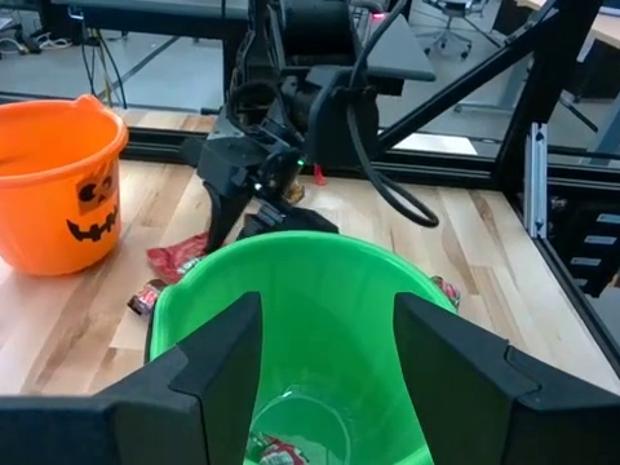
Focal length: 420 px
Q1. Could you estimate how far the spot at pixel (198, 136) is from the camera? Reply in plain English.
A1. That's 25.2 in.

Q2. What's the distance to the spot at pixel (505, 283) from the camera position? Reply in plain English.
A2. Its depth is about 18.2 in.

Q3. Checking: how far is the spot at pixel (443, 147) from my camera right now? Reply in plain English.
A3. 28.1 in from the camera.

